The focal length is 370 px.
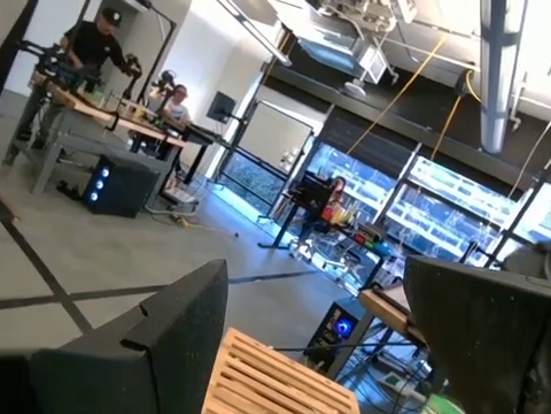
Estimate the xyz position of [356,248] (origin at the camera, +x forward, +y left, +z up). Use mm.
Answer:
(4691, -1026, -531)

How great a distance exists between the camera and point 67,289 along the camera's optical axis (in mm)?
2133

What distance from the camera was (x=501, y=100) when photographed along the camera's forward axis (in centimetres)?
274.8

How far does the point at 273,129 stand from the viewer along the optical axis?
5.366 m

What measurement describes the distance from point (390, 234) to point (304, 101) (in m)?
2.208

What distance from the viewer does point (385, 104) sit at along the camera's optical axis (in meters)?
4.993

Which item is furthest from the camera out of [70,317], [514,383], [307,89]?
[307,89]

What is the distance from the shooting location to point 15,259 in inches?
85.59

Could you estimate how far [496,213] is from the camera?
164.31 inches

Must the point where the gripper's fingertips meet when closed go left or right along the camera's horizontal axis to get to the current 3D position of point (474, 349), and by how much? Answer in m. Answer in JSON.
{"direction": "right", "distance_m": 0.028}

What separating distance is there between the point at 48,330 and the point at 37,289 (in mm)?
343

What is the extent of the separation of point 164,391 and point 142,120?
3.833 meters

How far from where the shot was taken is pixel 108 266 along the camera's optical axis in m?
2.582

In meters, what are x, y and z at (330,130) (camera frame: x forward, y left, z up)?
(5.204, -0.765, 1.067)

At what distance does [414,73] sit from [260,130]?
223.4 centimetres

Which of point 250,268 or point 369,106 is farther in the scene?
point 369,106

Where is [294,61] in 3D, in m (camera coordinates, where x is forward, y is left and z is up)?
(5.454, -0.280, 2.127)

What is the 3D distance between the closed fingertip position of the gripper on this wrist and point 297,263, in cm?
475.6

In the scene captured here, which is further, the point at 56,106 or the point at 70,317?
the point at 56,106

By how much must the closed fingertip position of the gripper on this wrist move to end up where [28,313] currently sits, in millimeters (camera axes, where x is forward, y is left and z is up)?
(1718, 1230, -503)

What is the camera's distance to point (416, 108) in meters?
4.829

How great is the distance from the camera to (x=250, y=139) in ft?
17.959

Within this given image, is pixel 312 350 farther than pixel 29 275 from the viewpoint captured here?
Yes

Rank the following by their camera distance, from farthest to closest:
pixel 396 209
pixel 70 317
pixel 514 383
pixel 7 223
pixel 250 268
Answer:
pixel 396 209, pixel 250 268, pixel 7 223, pixel 70 317, pixel 514 383

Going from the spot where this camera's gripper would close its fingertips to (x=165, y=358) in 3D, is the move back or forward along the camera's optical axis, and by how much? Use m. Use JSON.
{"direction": "back", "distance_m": 0.042}

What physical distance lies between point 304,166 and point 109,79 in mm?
2700

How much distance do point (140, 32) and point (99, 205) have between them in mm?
2015
